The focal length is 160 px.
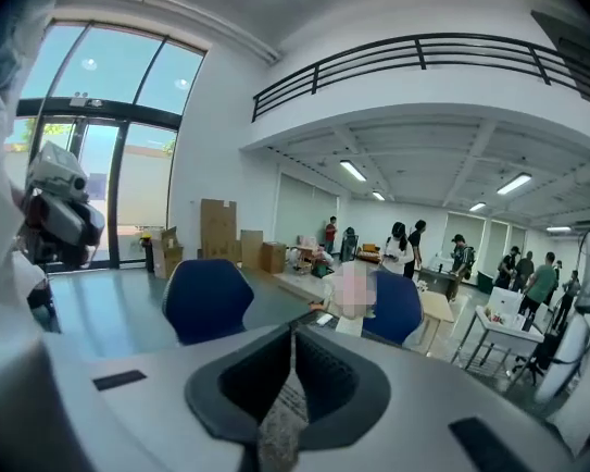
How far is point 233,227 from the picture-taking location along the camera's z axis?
3064 millimetres

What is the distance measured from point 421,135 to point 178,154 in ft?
12.75

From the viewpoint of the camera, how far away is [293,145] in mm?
3328

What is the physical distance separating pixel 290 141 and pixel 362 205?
4196 millimetres

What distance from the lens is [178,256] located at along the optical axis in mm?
2297

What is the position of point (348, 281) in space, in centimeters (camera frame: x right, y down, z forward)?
(12.8, 10.8, 37.3)

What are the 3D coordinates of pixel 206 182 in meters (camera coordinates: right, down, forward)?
(-1.635, -1.021, 2.797)

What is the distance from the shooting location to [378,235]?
594.4 cm

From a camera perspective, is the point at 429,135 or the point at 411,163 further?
the point at 411,163

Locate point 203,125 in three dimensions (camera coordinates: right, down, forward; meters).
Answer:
(-1.663, -2.048, 2.499)

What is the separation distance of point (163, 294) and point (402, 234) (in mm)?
3385

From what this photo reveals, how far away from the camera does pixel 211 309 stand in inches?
28.49

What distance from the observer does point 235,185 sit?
3219mm

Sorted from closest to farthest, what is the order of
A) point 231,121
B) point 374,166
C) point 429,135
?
point 429,135 → point 231,121 → point 374,166

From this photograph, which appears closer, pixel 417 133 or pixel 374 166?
pixel 417 133

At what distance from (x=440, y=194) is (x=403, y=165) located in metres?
2.19

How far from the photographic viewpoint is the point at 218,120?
264.8 cm

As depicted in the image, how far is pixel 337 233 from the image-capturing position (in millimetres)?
6151

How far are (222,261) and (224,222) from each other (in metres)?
2.31

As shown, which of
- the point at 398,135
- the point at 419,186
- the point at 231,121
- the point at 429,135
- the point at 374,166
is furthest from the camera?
the point at 419,186

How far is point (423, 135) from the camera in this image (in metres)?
1.86

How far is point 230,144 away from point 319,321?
11.373 ft

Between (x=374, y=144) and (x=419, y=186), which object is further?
(x=419, y=186)
